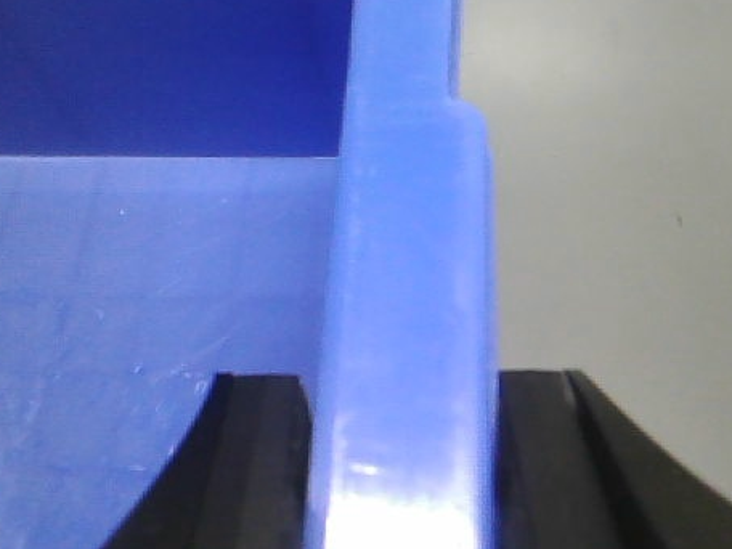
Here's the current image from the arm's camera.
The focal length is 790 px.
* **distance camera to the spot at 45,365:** 0.29 m
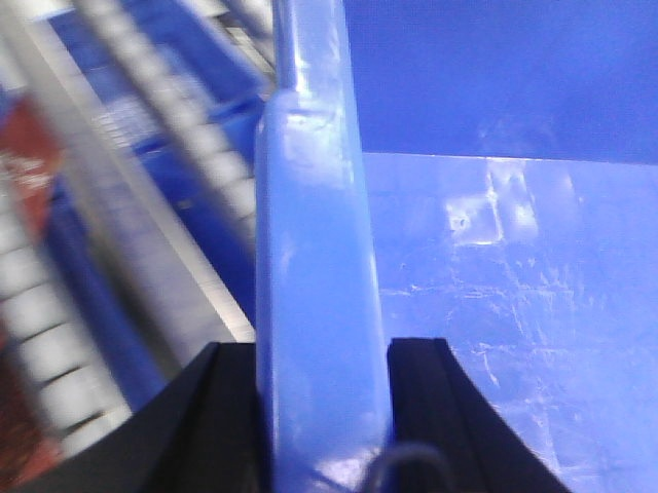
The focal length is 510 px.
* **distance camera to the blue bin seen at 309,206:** 0.10 m
